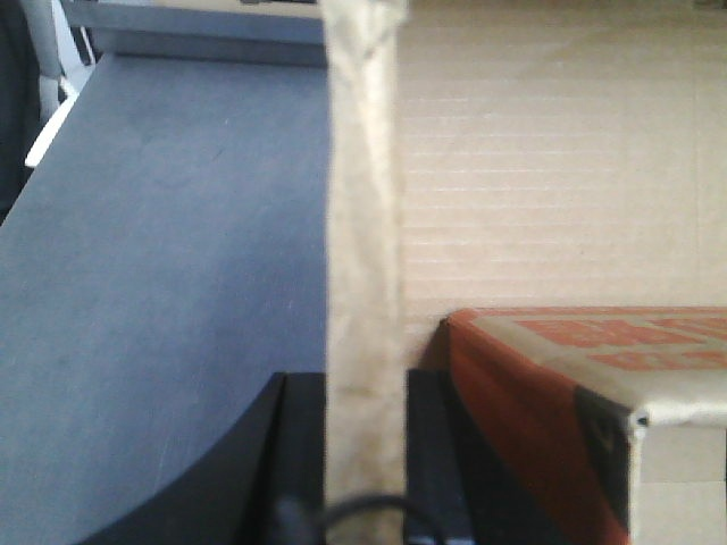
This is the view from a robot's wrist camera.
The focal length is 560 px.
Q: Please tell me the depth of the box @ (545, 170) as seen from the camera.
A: Along the camera's viewing axis, the box @ (545, 170) is 25.7 centimetres out.
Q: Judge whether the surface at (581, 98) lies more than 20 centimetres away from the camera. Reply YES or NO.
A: YES
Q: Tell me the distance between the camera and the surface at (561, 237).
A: The depth of the surface at (561, 237) is 25.7 centimetres.
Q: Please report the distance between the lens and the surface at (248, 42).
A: The range from the camera to the surface at (248, 42) is 77.9 centimetres.
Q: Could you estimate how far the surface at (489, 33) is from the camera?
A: The depth of the surface at (489, 33) is 25.1 centimetres.
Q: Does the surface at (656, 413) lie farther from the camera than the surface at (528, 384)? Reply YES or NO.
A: NO
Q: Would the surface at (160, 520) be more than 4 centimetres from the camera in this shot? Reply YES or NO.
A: YES
